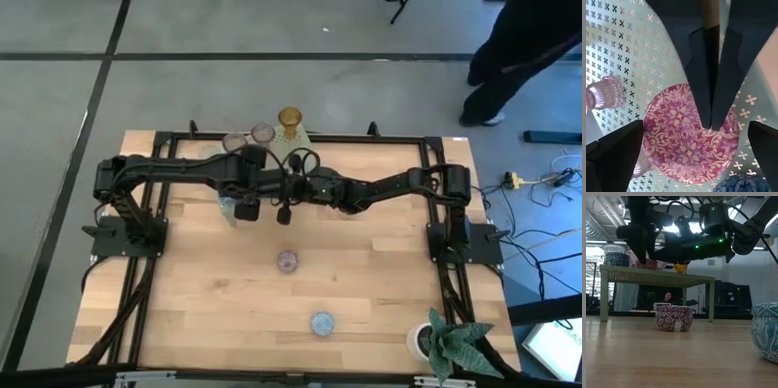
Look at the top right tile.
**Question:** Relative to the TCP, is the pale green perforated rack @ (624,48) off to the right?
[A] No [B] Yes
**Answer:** A

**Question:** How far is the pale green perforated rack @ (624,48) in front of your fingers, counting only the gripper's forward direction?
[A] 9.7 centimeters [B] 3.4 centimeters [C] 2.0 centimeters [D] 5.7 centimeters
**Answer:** A

